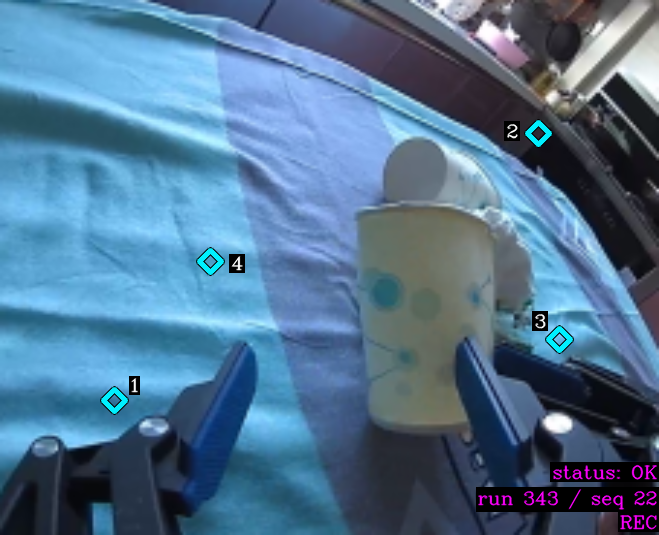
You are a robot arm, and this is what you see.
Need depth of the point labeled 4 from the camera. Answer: 0.157 metres.
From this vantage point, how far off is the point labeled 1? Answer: 0.104 metres.
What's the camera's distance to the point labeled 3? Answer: 0.297 metres.
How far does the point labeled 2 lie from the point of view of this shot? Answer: 1.451 metres.
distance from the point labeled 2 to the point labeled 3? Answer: 1.481 metres.
